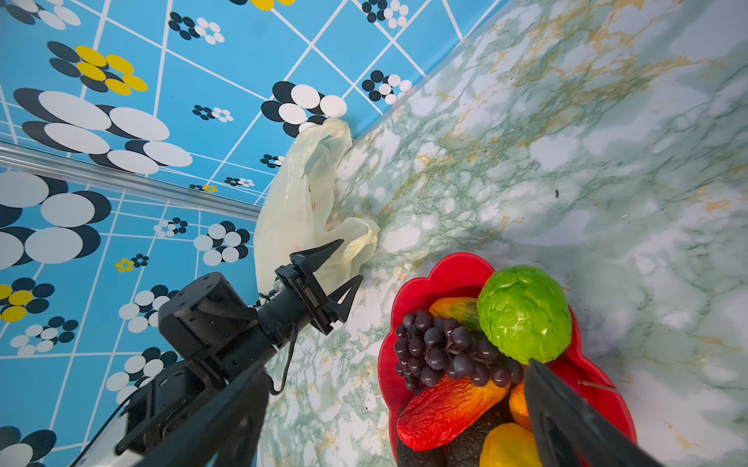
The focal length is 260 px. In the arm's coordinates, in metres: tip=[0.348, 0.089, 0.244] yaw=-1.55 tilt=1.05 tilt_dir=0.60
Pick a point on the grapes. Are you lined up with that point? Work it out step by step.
Grapes: at (439, 354)
Spot straight below the gripper: (525, 351)
Error right in the picture ≈ -0.084 m
Error up in the picture ≈ -0.007 m
Picture right, in the arm's axes = (cos(yaw), sin(yaw)) = (cos(-1.55), sin(-1.55)) = (0.021, -1.000)
Picture up, in the arm's axes = (-sin(yaw), cos(yaw)) = (1.000, 0.021)
Move = error right × picture right + error up × picture up = -0.084 × (0.021, -1.000) + (-0.007) × (1.000, 0.021) = (-0.009, 0.084) m
Goal = tip + move = (0.348, 0.089) + (-0.009, 0.084) = (0.339, 0.173) m
Distance to move = √((-0.009)² + 0.084²) = 0.084 m
Lined up (within 0.02 m)? 0.084 ≥ 0.02, so no
